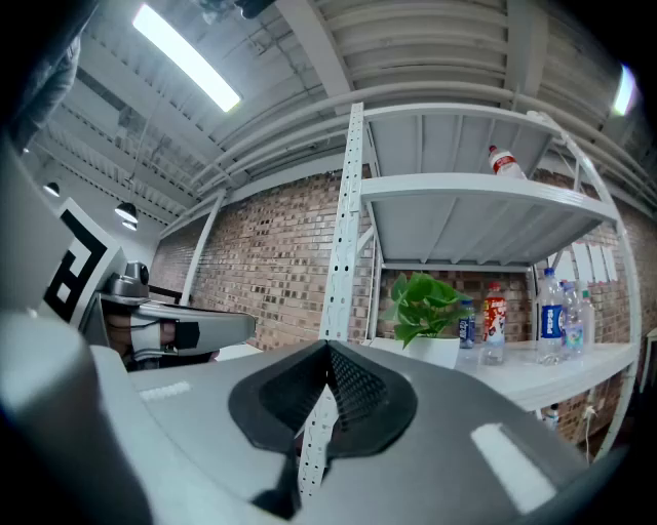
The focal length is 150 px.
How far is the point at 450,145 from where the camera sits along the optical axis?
49.4cm

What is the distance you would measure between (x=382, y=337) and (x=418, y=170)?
907mm

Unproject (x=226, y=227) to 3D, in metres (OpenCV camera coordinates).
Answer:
(-1.363, -0.471, 1.752)

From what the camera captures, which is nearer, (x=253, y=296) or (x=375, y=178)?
(x=375, y=178)

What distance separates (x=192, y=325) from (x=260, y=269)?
4.190 ft

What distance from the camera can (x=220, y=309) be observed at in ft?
4.329

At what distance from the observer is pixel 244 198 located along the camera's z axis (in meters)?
1.805

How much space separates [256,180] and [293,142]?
854 mm

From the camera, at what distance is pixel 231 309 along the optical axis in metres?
1.253

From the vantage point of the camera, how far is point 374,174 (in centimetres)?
82.3

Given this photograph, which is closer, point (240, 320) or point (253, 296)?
point (240, 320)

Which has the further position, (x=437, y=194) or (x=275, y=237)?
(x=275, y=237)

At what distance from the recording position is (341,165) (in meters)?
1.314

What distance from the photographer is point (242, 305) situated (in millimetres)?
1212

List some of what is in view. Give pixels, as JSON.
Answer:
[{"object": "ribbed grey metal ceiling", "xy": [432, 42]}, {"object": "long fluorescent tube light", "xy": [185, 57]}]

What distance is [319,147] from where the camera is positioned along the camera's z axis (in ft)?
5.526

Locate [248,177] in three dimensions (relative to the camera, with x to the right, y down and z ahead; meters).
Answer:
(-1.332, -1.378, 2.133)

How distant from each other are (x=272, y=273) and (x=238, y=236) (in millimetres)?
770
